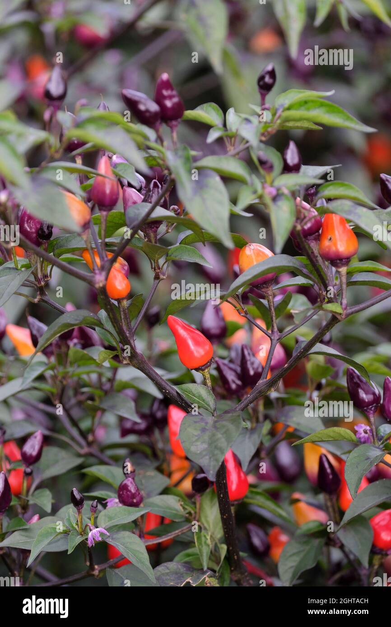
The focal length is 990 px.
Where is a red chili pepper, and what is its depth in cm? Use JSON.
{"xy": [175, 429], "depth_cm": 45.3}
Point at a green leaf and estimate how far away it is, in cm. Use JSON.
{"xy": [202, 195], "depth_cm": 33.6}
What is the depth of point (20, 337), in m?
0.52
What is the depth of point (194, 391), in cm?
40.0
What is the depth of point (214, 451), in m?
0.37
